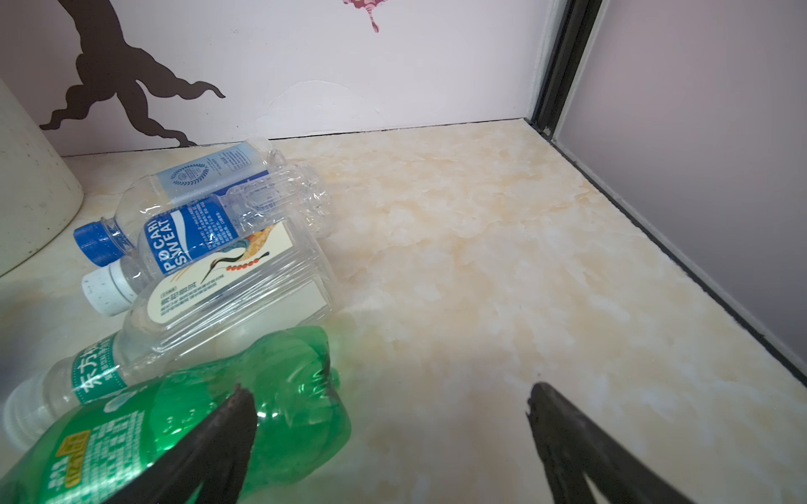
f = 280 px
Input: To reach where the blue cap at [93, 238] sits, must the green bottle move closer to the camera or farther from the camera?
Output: farther
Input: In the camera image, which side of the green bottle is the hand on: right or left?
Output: right
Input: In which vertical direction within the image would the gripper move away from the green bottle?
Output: up
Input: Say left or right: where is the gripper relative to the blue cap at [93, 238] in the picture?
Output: right
